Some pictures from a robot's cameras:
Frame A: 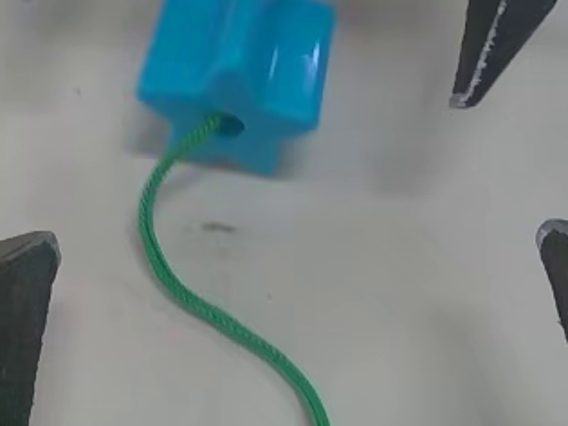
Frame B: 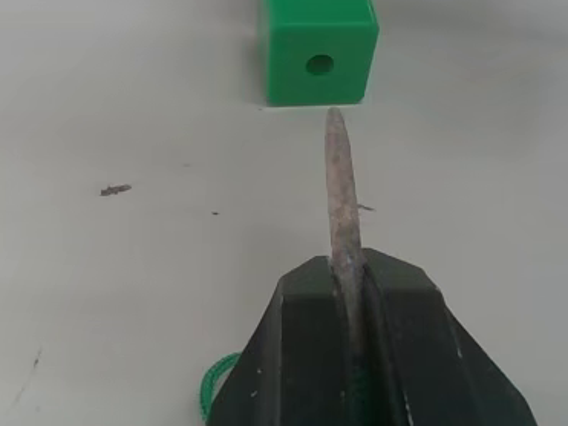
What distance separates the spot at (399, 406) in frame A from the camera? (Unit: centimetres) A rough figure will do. 12 cm
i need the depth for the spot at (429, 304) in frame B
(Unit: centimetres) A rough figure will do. 7 cm
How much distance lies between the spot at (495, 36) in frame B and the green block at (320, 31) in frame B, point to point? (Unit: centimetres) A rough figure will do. 7 cm
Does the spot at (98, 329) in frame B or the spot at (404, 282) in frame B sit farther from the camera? The spot at (98, 329) in frame B
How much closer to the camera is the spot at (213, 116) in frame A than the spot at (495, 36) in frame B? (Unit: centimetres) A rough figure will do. 7 cm
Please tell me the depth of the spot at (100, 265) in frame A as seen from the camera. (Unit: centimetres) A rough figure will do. 12 cm
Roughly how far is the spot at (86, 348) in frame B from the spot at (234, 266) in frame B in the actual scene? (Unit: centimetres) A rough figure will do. 4 cm
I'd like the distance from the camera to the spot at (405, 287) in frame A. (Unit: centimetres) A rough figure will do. 13 cm
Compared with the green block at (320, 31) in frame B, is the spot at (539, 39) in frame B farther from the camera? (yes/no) Yes
